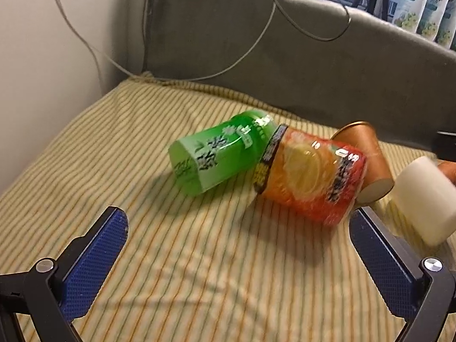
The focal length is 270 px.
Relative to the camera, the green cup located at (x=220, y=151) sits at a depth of 10.0 inches.
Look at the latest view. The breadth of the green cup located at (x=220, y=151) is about 2.2 inches.
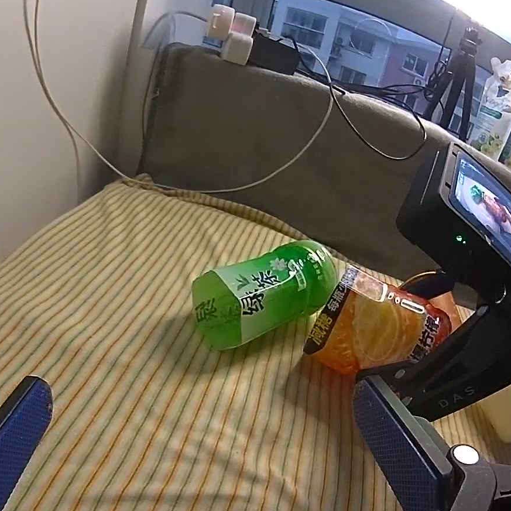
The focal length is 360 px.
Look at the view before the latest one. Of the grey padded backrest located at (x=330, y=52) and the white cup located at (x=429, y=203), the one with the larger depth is the grey padded backrest.
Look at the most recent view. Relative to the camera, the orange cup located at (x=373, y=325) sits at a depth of 8.9 inches.
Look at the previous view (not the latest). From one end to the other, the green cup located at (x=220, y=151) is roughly 4.9 inches.
